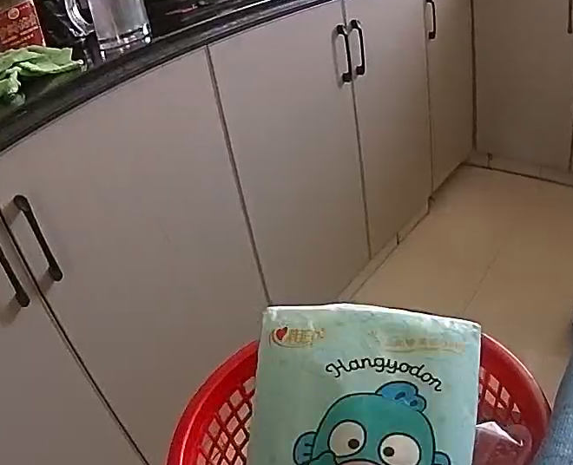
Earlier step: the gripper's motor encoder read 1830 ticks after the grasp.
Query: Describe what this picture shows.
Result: A kitchen with light-coloured cabinets under a dark countertop, and in the foreground a pale green package with a cartoon character on it at a red plastic basket.
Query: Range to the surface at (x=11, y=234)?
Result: 59.9 centimetres.
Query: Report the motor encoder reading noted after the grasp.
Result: 1830 ticks
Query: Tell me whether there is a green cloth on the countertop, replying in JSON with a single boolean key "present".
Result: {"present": true}
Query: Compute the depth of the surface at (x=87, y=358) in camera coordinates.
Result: 72.1 centimetres.
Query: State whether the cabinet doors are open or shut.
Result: The cabinet doors are shut.
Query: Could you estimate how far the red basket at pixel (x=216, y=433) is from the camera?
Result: 30.5 centimetres.
